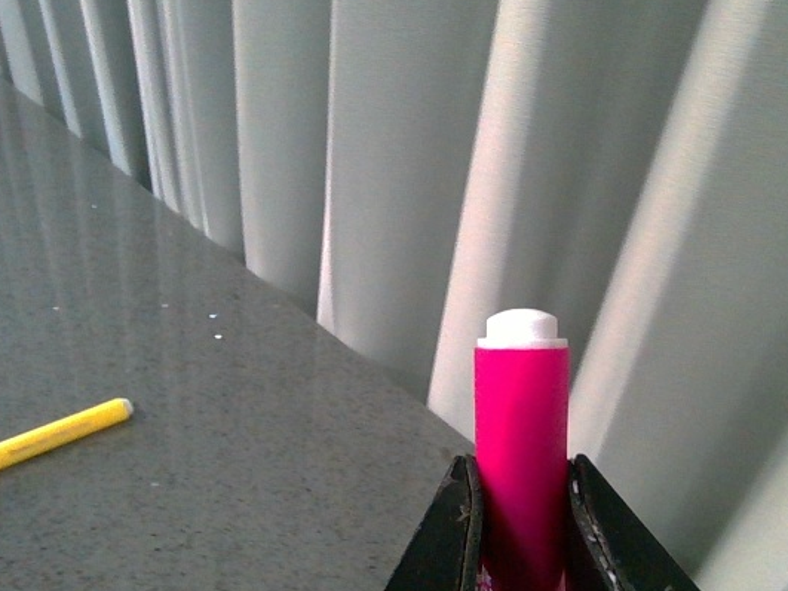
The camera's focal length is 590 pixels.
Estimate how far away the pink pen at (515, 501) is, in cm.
9.0
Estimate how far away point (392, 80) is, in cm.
40.5
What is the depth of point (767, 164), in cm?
27.3
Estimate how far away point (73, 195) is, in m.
0.718
